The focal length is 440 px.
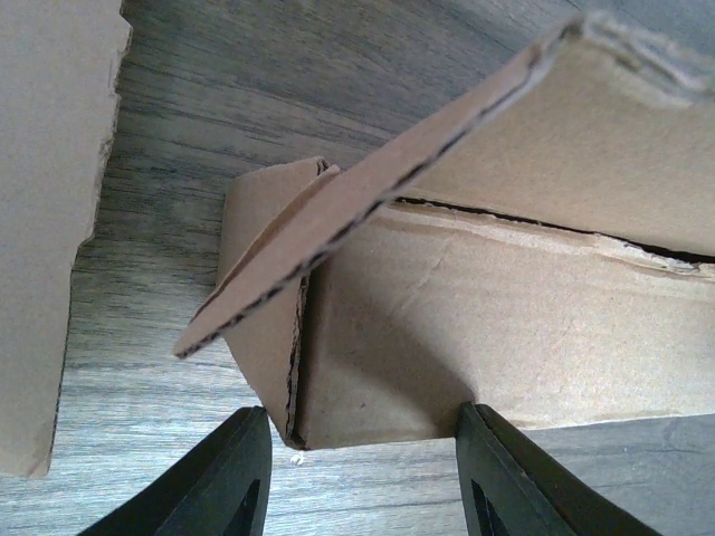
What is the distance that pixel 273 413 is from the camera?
3.45 inches

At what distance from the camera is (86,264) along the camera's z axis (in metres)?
0.138

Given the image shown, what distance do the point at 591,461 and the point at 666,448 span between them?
7.7 cm

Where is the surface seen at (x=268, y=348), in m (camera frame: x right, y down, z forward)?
(-0.020, 0.016, 0.093)

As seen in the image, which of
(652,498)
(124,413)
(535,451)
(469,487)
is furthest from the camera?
(652,498)

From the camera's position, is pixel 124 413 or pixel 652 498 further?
pixel 652 498

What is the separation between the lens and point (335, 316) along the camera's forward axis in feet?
0.257

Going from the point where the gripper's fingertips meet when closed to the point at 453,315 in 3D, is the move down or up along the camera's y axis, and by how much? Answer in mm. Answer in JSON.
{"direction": "up", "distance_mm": 26}

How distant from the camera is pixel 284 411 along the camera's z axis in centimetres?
8.2

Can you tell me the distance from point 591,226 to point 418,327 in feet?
0.161

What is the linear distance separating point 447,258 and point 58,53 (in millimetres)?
111

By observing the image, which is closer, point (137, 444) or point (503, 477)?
point (503, 477)

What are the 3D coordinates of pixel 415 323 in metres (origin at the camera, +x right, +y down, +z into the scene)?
(0.010, 0.010, 0.085)

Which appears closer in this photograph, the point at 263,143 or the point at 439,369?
the point at 439,369

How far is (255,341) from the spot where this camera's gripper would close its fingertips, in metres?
0.032

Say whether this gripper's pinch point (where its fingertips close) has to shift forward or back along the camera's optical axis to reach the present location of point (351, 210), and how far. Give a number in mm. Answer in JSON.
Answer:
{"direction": "back", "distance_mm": 20}

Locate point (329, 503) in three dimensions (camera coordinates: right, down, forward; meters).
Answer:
(-0.014, 0.095, 0.179)

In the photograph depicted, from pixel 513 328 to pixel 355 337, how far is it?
0.120 ft

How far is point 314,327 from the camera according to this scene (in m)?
0.078

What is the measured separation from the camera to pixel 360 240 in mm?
77

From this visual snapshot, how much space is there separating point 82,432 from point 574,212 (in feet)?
0.514

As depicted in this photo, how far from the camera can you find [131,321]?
5.69 inches

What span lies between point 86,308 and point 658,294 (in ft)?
0.551

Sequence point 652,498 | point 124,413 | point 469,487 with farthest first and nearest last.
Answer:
point 652,498 > point 124,413 > point 469,487

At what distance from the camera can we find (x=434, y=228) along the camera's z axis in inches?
3.27

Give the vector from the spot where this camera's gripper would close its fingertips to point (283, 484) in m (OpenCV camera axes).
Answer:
(-0.031, 0.048, 0.075)

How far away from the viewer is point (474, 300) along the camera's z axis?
8.9cm
